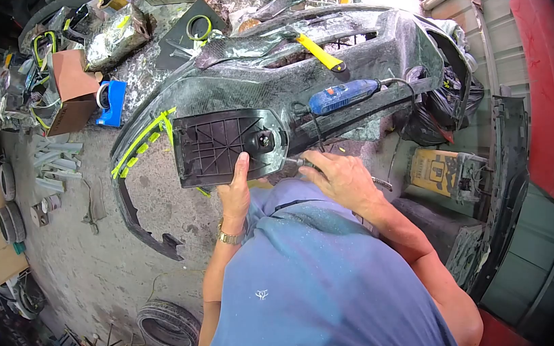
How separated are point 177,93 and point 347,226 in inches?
18.56

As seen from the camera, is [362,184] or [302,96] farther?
[302,96]

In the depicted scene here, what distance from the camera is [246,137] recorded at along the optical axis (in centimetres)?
35.1

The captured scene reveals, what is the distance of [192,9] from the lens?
1.536 feet

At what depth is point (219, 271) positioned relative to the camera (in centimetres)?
35.7

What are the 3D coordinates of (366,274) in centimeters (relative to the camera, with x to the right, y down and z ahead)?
(12.0, 13.9, 23.9)

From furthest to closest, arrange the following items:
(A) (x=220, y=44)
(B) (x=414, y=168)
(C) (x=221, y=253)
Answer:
1. (B) (x=414, y=168)
2. (A) (x=220, y=44)
3. (C) (x=221, y=253)

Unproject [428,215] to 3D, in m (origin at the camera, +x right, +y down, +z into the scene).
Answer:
(1.008, 0.300, 1.102)

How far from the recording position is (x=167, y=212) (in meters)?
1.437

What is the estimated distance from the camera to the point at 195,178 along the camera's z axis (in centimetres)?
29.2

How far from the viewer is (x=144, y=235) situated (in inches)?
23.85

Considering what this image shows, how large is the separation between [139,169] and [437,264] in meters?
1.763

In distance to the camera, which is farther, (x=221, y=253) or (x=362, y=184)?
(x=221, y=253)

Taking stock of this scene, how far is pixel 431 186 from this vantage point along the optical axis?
1221 mm

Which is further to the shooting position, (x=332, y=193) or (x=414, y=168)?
(x=414, y=168)

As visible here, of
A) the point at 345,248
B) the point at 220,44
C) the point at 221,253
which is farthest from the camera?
the point at 220,44

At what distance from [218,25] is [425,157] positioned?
5.165ft

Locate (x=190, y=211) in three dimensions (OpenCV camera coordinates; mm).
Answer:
(-641, 297, 1440)

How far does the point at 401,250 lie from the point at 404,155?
152.5 cm

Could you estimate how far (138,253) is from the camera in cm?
150.8

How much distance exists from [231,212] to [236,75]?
0.285 meters

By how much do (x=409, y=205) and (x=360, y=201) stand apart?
54.57 inches

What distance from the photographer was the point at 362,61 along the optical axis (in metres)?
0.430
